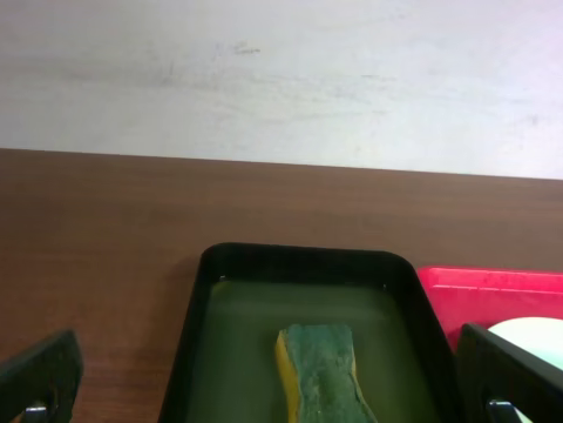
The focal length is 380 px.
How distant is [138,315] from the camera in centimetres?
32.0

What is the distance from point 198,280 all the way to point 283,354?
0.302ft

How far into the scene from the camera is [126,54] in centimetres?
52.9

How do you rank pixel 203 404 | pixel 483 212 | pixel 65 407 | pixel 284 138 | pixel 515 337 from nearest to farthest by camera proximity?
pixel 65 407, pixel 203 404, pixel 515 337, pixel 483 212, pixel 284 138

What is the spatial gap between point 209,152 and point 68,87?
8.84 inches

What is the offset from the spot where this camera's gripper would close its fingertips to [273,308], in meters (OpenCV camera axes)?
(-0.003, 0.051, 0.241)

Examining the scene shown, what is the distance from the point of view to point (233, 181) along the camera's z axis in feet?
1.82

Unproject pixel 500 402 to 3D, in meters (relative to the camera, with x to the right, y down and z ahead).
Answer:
(0.047, 0.041, 0.083)

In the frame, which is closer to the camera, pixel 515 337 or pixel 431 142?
pixel 515 337

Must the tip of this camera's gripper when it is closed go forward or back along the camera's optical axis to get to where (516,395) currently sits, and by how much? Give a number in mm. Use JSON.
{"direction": "back", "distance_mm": 21}

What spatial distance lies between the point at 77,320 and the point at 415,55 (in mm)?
530

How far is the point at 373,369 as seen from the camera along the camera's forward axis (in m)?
0.29

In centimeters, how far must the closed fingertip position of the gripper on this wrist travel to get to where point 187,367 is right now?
19.1

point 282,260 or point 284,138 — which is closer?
point 282,260

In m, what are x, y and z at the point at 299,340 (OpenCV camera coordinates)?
(0.013, 0.092, 0.274)

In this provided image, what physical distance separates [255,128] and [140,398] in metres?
0.42

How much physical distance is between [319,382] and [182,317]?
13.5 centimetres

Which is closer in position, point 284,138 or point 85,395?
point 85,395

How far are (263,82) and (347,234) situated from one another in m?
0.26

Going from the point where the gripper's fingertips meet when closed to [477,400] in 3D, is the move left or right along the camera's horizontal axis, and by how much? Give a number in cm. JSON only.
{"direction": "right", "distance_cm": 4.8}

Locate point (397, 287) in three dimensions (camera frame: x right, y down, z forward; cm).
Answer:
(10.7, 7.0, 35.5)

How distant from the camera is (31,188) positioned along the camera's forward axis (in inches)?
19.39

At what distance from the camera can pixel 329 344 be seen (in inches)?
10.75

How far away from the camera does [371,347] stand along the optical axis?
1.007ft

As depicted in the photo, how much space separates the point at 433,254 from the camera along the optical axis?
1.420 ft

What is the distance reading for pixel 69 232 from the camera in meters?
0.42

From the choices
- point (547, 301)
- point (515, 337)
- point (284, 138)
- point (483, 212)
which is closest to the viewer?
point (515, 337)
